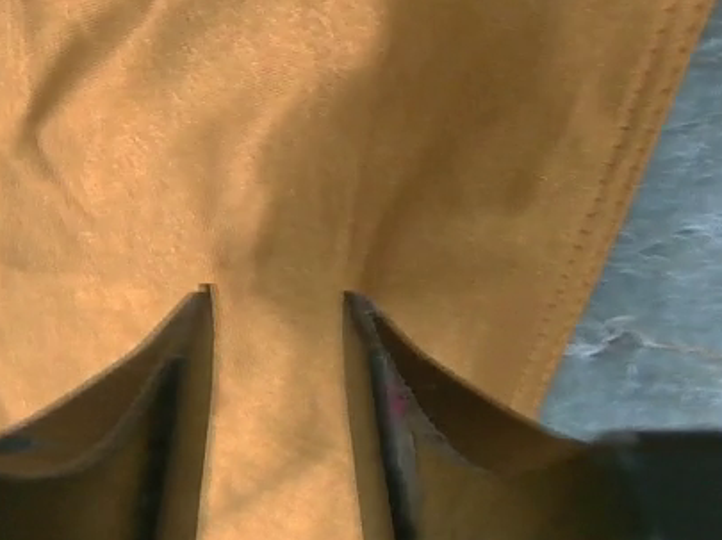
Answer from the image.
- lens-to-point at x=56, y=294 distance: 17.3 centimeters
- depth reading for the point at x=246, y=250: 15.8 centimeters
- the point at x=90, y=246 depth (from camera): 16.4 centimeters
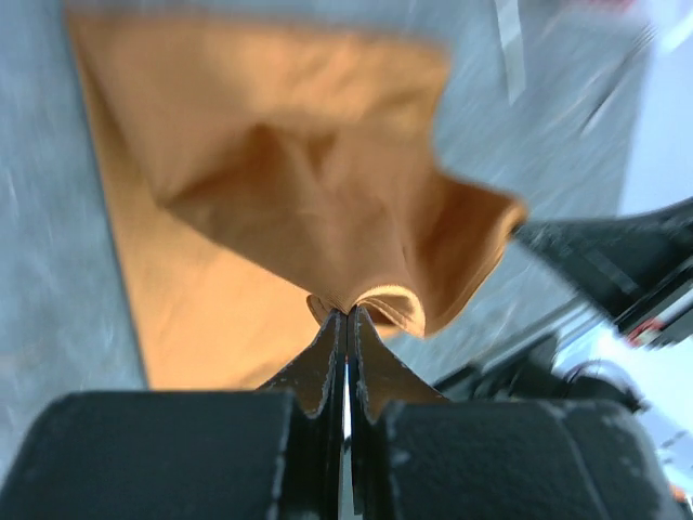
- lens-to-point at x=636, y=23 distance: 54.0 centimeters
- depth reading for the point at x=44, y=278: 22.3 centimeters
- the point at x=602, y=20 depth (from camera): 48.8 centimeters
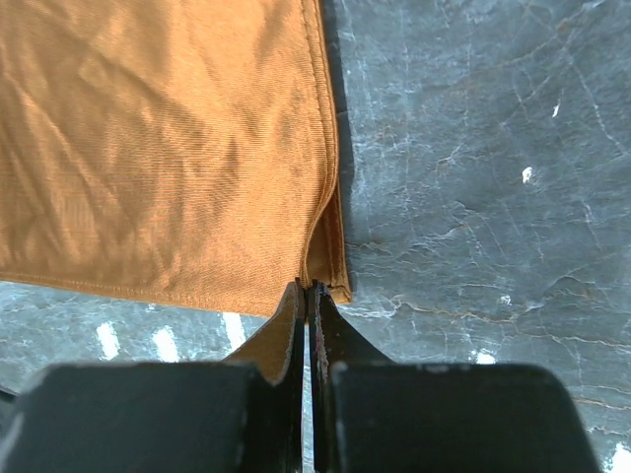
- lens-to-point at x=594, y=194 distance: 11.2 centimeters
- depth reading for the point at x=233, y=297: 18.7 centimeters
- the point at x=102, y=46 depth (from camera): 16.2 centimeters
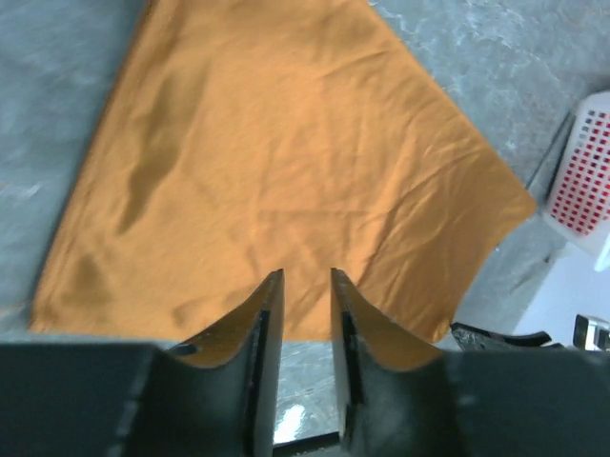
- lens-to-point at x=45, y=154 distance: 16.1 centimeters
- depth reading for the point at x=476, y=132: 37.1 centimeters
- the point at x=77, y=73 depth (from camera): 15.6 centimeters
